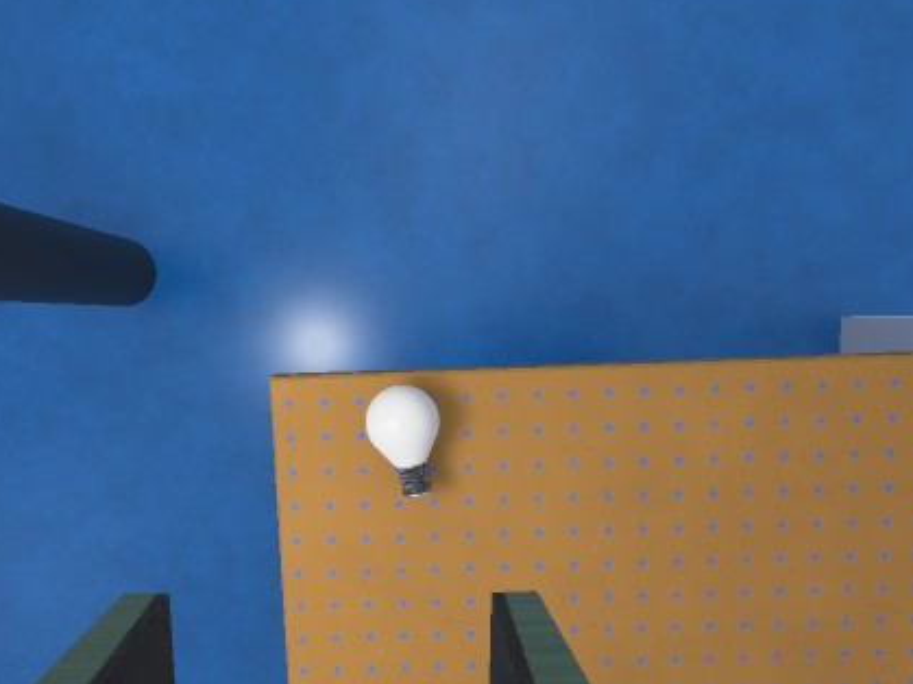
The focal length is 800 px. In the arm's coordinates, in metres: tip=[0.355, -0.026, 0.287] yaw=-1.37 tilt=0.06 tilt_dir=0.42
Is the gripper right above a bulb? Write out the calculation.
Bulb: pixel (404, 434)
Going straight down, the gripper lands at: (385, 421)
Offset right in the picture ≈ 0.010 m
Offset up in the picture ≈ -0.006 m
Picture right, in the arm's axes = (cos(yaw), sin(yaw)) = (cos(-1.37), sin(-1.37)) = (0.199, -0.980)
Picture up, in the arm's axes = (-sin(yaw), cos(yaw)) = (0.980, 0.199)
Move = offset right · picture right + offset up · picture up = 0.010 · (0.199, -0.980) + (-0.006) · (0.980, 0.199) = (-0.004, -0.011) m
Goal = tip + move = (0.355, -0.026) + (-0.004, -0.011) = (0.351, -0.037) m
Distance to move = √((-0.004)² + (-0.011)²) = 0.012 m
Lined up (within 0.02 m)? 0.012 < 0.02, so yes
